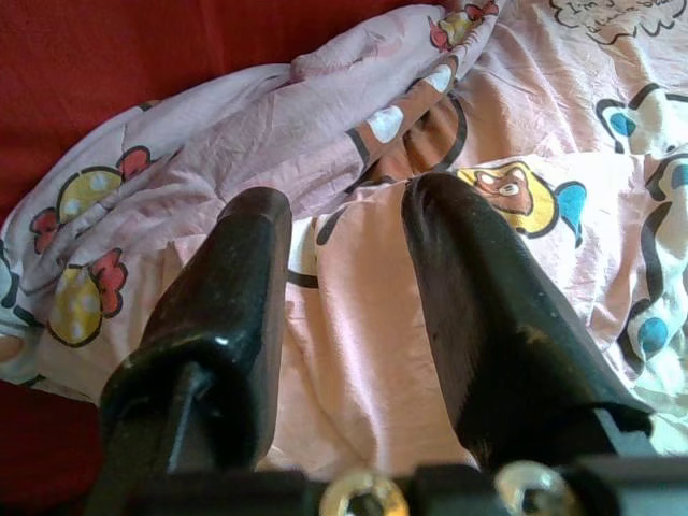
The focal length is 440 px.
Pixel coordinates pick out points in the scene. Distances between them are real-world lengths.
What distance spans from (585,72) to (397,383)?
428 millimetres

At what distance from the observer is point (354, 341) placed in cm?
29.3

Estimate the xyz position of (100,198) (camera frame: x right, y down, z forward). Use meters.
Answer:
(-0.214, -0.050, 0.382)

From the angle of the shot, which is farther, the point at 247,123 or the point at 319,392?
the point at 247,123

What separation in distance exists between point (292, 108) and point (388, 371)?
246mm

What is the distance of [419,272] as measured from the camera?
96mm

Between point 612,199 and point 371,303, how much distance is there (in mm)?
211

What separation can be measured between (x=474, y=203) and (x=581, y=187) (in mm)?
289

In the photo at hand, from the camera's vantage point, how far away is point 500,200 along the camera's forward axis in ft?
0.954

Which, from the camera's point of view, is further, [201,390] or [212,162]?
[212,162]

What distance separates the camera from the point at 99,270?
0.347 metres

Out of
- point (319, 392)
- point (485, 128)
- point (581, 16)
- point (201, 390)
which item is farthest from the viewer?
point (581, 16)

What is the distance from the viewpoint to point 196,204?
36.4 cm

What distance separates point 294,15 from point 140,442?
1.505 ft

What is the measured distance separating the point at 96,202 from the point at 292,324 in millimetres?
221

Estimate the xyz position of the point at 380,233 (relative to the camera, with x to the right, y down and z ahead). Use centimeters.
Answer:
(2.9, -1.5, 31.2)

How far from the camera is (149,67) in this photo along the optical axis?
0.386 meters

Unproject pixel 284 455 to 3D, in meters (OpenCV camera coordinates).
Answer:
(-0.038, 0.136, 0.290)

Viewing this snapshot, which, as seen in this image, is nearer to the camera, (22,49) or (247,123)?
(22,49)

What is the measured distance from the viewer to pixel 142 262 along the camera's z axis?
339mm

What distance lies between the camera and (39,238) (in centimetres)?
37.3

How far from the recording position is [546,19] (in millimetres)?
540

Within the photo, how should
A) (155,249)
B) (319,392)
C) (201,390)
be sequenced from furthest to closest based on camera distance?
1. (155,249)
2. (319,392)
3. (201,390)
